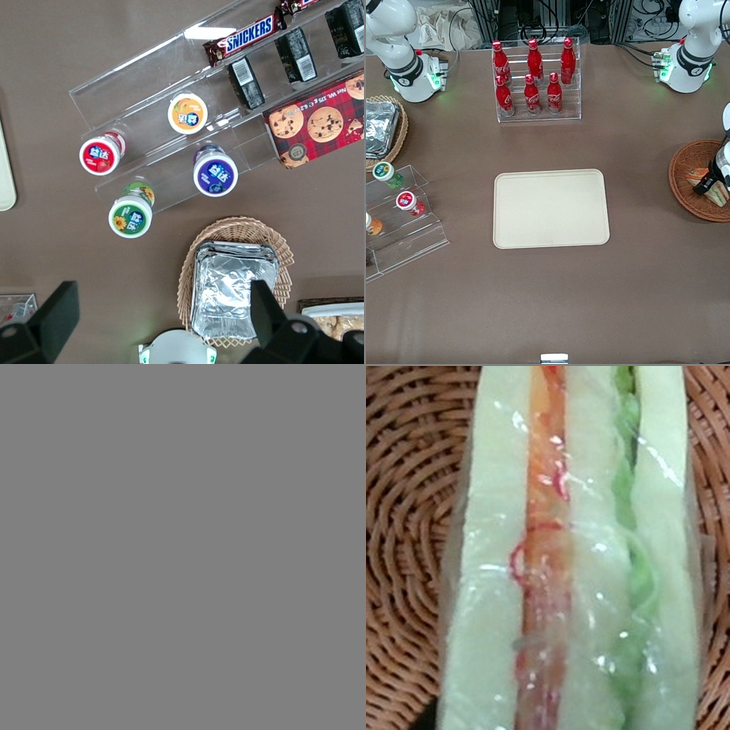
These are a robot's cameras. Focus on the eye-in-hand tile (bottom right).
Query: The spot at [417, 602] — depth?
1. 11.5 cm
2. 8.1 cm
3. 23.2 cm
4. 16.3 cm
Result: 3
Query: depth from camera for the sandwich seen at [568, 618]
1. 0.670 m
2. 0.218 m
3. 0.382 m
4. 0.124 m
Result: 4
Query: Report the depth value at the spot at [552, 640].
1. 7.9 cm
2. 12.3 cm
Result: 2
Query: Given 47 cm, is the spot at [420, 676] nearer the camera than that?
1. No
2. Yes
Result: 2
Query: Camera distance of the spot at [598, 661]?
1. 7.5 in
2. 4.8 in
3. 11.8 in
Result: 2
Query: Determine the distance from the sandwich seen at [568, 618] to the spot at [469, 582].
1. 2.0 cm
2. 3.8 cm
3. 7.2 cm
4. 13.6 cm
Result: 1
